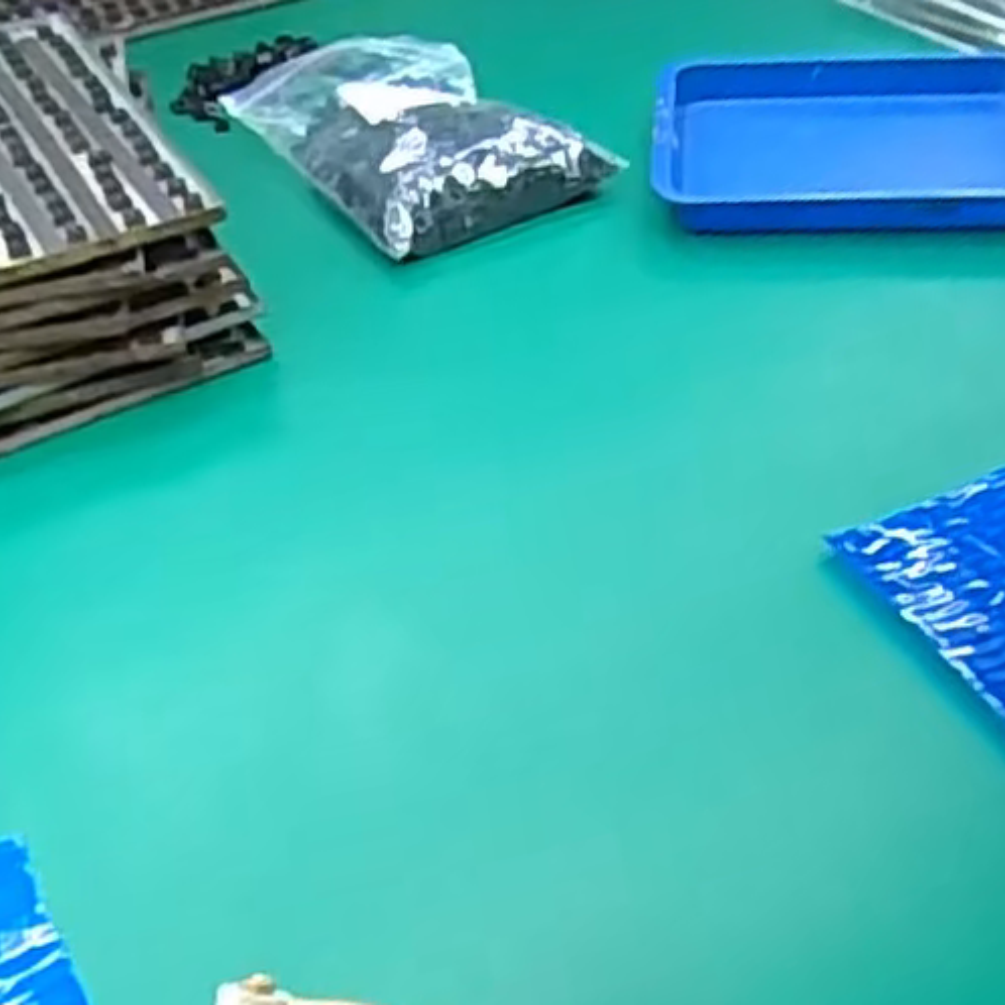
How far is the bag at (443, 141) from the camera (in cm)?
71.8
